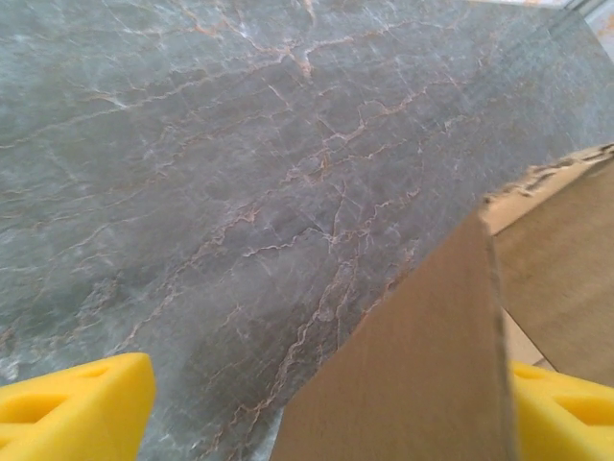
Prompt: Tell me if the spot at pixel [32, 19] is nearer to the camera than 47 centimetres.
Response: yes

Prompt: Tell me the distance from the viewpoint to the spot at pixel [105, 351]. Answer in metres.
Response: 0.162 metres

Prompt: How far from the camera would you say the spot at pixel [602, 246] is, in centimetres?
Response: 9.2 centimetres

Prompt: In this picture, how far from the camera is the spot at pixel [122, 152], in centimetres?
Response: 19.6 centimetres

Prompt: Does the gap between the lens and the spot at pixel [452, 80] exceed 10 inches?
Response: yes

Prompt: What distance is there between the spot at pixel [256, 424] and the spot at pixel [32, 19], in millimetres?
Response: 240 millimetres

